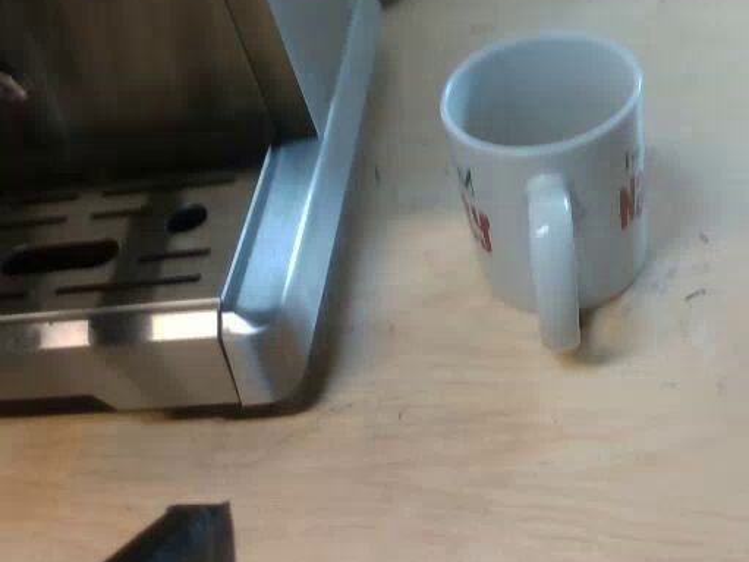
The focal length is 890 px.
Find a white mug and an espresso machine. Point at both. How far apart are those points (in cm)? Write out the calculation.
White mug: pixel (543, 107), depth ≈ 39.8 cm
Espresso machine: pixel (181, 118), depth ≈ 42.7 cm
Offset across the image ≈ 17.0 cm
Depth offset = 42.7 − 39.8 = 2.9 cm
Total distance = √(offset across the image² + depth offset²) = √(17.0² + 2.9²) = 17.2 cm
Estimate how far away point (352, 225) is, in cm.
46.5
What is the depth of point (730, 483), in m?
0.335
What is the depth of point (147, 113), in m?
0.426
